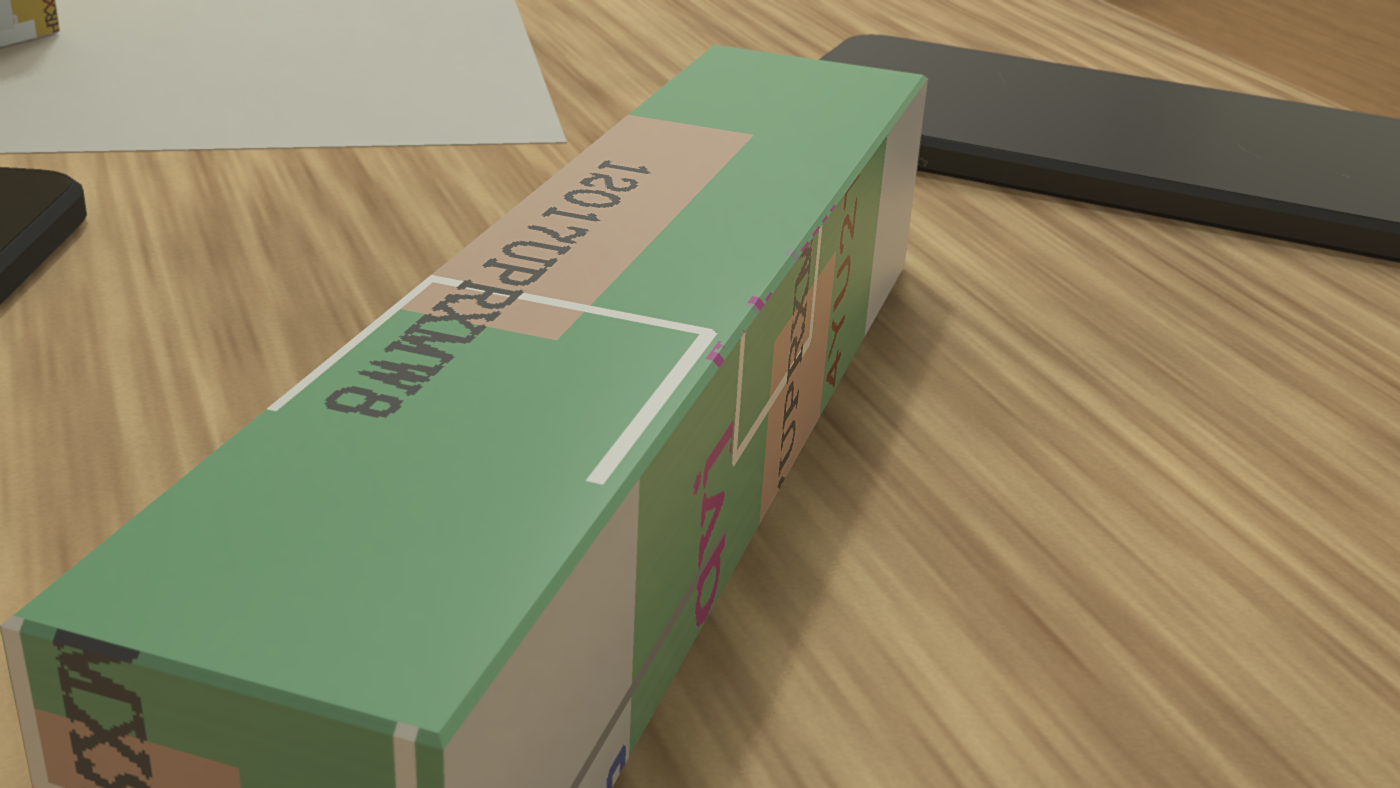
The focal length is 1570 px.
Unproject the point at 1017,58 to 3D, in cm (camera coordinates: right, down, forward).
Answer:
(8.1, -8.6, 40.2)

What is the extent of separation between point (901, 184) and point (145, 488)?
137 mm

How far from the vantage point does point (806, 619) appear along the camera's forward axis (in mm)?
201

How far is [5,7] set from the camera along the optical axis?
388 mm

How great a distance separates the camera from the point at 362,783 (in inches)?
4.96

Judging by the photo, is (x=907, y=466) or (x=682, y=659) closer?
(x=682, y=659)

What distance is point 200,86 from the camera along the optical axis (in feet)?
1.23

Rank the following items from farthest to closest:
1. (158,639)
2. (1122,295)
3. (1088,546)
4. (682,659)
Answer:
1. (1122,295)
2. (1088,546)
3. (682,659)
4. (158,639)

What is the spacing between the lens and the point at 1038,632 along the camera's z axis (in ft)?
0.66

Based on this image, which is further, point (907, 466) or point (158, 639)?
point (907, 466)

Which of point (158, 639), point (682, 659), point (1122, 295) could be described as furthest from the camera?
point (1122, 295)

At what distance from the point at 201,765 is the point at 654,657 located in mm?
59

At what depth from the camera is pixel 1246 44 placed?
2.83 m

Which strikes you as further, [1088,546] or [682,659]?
[1088,546]

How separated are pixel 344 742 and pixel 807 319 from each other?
11.4 cm

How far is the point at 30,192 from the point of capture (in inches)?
11.44

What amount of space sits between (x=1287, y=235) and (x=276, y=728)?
10.05 inches

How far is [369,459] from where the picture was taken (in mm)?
157

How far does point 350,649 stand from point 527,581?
17 mm

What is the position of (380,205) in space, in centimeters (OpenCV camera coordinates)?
(-6.4, -3.8, 31.5)

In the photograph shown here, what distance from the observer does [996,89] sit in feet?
1.24

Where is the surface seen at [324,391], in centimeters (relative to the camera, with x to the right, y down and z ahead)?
(-4.0, 0.0, 16.8)

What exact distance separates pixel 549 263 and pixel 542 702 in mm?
74
